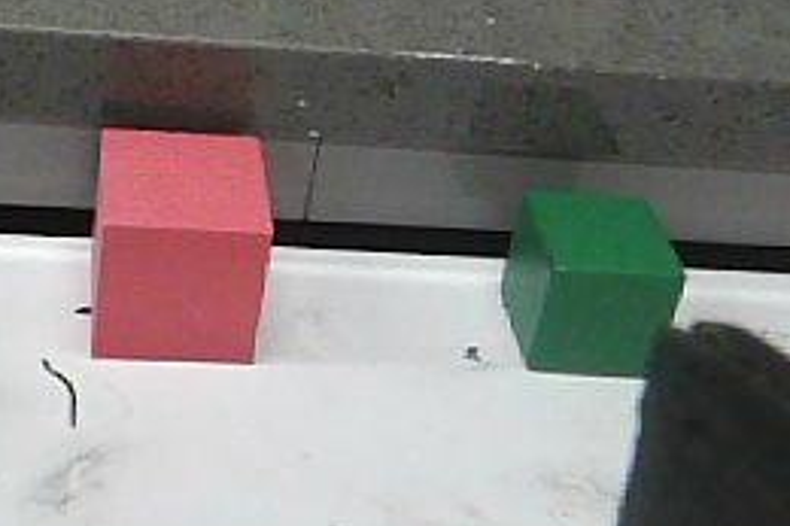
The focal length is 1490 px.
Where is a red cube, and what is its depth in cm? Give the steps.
Position in the image: (186, 226)
Endpoints: (176, 361), (188, 136)
Apparent span = √((188 − 176)² + (361 − 136)²) = 225 px
Actual span ≈ 8.1 cm
Depth = focal length × actual span / apparent span = 1490 × 8.1 / 225 = 53.6 cm
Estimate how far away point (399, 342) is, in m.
0.558
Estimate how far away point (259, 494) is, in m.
0.487
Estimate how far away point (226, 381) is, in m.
0.530
